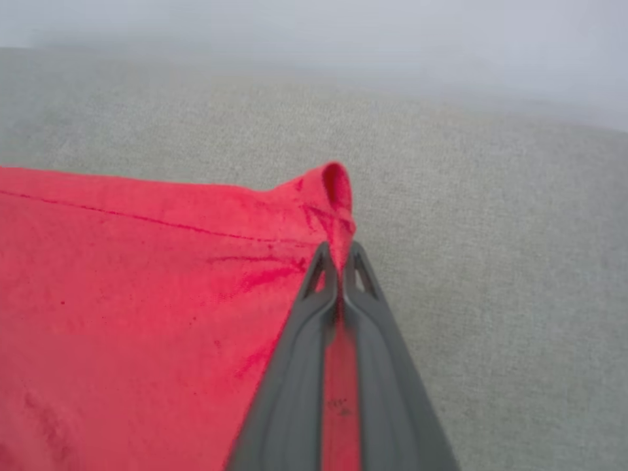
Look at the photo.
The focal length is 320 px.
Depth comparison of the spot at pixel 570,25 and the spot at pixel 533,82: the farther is the spot at pixel 533,82.
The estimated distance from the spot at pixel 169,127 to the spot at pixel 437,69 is 37 cm.
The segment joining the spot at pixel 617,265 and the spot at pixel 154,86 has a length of 48 cm.
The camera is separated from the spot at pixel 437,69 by 44 cm.
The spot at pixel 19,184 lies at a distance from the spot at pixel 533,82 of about 60 cm.
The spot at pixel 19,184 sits 28 cm from the camera.
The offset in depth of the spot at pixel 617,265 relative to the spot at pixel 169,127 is -10 cm.
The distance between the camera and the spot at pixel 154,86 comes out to 36 cm.
